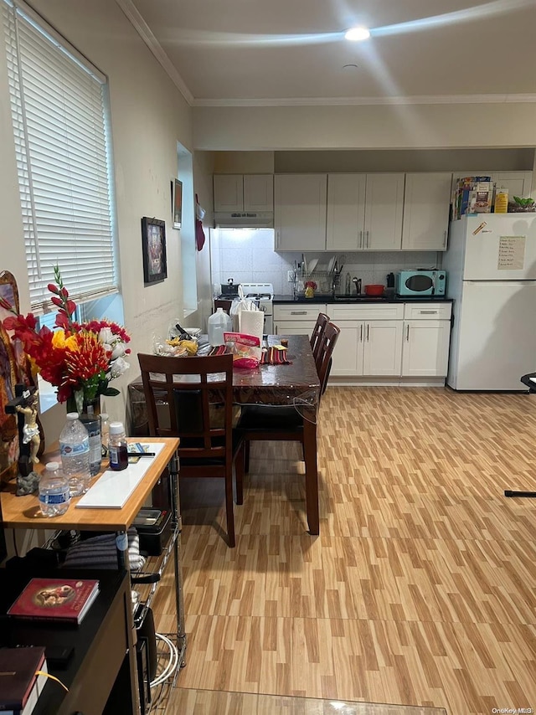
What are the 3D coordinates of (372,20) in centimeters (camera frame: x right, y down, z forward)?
(59, -189, 275)

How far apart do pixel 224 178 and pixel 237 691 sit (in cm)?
455

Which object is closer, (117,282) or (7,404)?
(7,404)

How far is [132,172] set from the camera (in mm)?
2641

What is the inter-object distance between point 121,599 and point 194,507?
5.46 ft

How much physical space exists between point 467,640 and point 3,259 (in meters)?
2.04

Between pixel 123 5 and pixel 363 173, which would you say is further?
pixel 363 173

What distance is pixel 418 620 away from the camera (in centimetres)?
190

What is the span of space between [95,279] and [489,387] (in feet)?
13.2

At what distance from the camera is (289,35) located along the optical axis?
2.93 m

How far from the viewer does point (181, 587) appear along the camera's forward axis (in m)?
1.69

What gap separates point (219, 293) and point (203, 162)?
143 centimetres

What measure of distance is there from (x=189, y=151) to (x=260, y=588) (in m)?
3.39

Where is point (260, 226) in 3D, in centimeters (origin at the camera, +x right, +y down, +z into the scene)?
(-7, -137, 510)

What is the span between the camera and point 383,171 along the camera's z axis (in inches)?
206

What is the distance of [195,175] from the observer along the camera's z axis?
4273 mm

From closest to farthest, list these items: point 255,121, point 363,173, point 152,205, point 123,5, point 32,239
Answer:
point 32,239, point 123,5, point 152,205, point 255,121, point 363,173

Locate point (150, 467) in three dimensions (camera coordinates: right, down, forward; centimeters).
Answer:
(-34, 32, 143)

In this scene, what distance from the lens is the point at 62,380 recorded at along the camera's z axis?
1355 mm

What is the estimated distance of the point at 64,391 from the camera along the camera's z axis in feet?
4.47

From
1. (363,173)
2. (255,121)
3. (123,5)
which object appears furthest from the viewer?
(363,173)

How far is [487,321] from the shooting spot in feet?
15.4

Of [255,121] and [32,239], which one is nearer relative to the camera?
[32,239]
